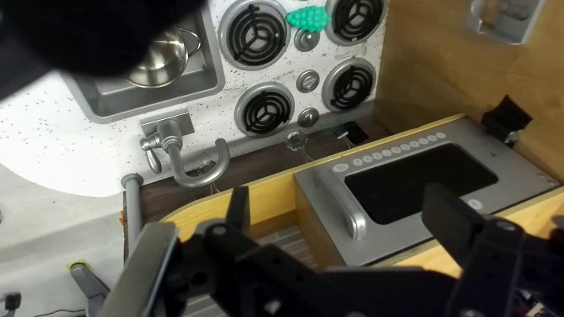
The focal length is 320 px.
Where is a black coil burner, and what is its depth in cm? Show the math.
Position in the image: (257, 31)
Opposite edges: (231, 24), (279, 52)
Size in the image = √((279 - 231)² + (52 - 24)²) = 56 px
Actual size ≈ 10.1 cm
Distance = focal length · actual size / size in the image = 320 · 10.1 / 56 = 57.7 cm
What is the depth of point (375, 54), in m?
0.695
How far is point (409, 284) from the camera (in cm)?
9.0
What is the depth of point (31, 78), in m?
0.501
